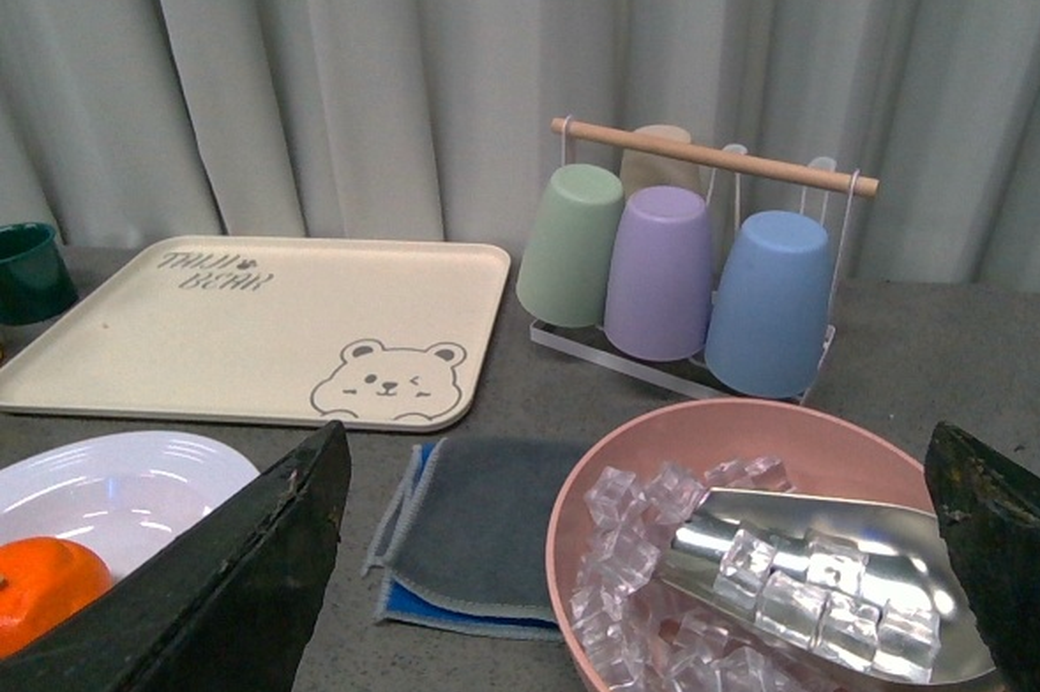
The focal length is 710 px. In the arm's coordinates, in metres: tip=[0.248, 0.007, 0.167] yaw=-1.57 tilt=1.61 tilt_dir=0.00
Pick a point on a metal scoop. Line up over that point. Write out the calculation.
Metal scoop: at (908, 560)
Where the gripper would land: below the image
Gap right in the image: about 0.134 m
Gap up in the image: about 0.133 m
Image right, in the arm's axes = (cos(yaw), sin(yaw)) = (cos(-1.57), sin(-1.57)) = (0.001, -1.000)
Image up, in the arm's axes = (-sin(yaw), cos(yaw)) = (1.000, 0.001)
Move = gap right * image right + gap up * image up = 0.134 * (0.001, -1.000) + 0.133 * (1.000, 0.001) = (0.133, -0.134) m
New position = tip + move = (0.248, 0.007) + (0.133, -0.134) = (0.381, -0.127) m
Distance to move = sqrt(0.133^2 + (-0.134)^2) = 0.189 m
Lined up before moving (within 0.02 m)? 0.189 >= 0.02, so no
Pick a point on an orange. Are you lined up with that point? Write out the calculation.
Orange: at (48, 574)
Where the gripper would land: below the image
Gap right in the image: about -0.266 m
Gap up in the image: about 0.154 m
Image right, in the arm's axes = (cos(yaw), sin(yaw)) = (cos(-1.57), sin(-1.57)) = (0.001, -1.000)
Image up, in the arm's axes = (-sin(yaw), cos(yaw)) = (1.000, 0.001)
Move = gap right * image right + gap up * image up = -0.266 * (0.001, -1.000) + 0.154 * (1.000, 0.001) = (0.154, 0.266) m
New position = tip + move = (0.248, 0.007) + (0.154, 0.266) = (0.402, 0.273) m
Distance to move = sqrt(0.154^2 + 0.266^2) = 0.307 m
Lined up (within 0.02 m)? 0.307 >= 0.02, so no
